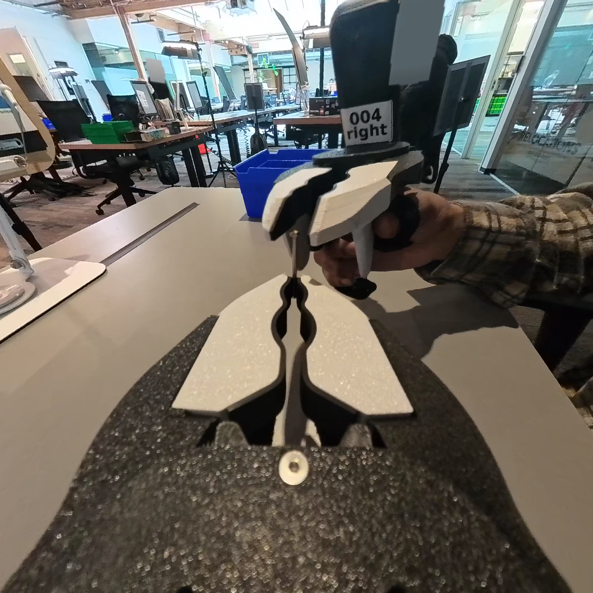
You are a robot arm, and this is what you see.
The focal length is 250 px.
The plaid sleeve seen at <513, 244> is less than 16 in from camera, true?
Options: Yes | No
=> Yes
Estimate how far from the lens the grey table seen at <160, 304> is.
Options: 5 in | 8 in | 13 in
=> 13 in
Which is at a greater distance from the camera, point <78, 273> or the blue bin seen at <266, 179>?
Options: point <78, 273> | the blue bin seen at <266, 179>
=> the blue bin seen at <266, 179>
